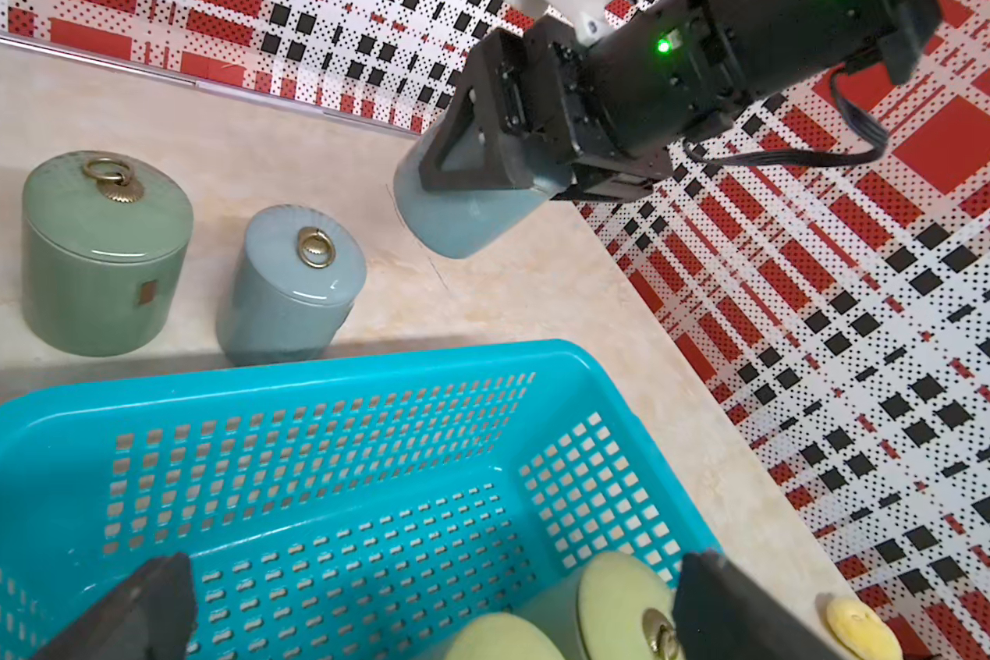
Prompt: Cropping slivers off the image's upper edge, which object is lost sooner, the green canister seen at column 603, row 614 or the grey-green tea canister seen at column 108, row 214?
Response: the grey-green tea canister

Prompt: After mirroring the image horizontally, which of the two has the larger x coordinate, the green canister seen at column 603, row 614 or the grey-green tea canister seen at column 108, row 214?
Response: the grey-green tea canister

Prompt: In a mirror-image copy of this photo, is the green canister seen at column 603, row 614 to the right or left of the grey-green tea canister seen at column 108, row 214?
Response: left

